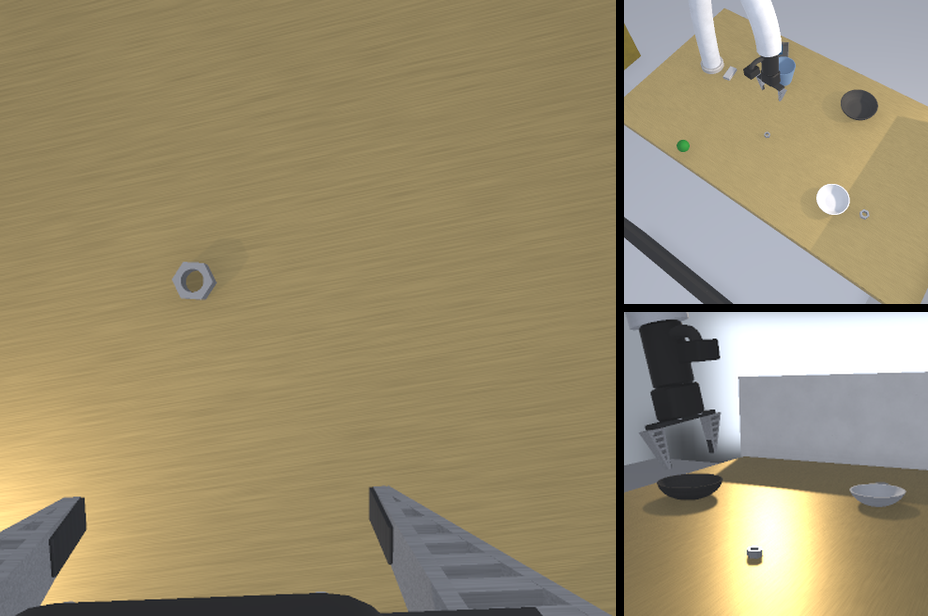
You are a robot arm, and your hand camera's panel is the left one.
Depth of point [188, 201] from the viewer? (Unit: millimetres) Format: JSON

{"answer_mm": 253}

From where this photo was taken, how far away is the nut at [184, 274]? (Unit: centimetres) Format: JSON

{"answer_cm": 25}

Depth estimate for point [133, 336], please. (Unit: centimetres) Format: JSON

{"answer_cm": 25}

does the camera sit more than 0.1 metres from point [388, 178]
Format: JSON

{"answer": true}

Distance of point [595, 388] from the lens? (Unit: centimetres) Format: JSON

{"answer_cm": 25}

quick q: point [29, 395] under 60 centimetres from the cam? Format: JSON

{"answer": true}

